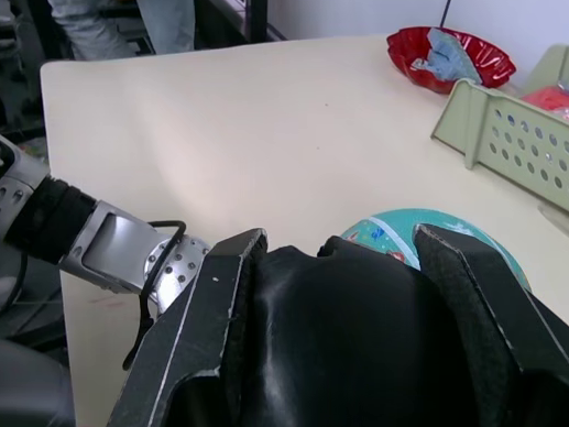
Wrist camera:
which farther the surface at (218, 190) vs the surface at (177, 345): surface at (218, 190)
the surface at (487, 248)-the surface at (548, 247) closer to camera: surface at (487, 248)
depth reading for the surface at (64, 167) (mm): 555
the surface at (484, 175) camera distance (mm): 579
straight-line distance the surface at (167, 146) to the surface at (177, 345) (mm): 564
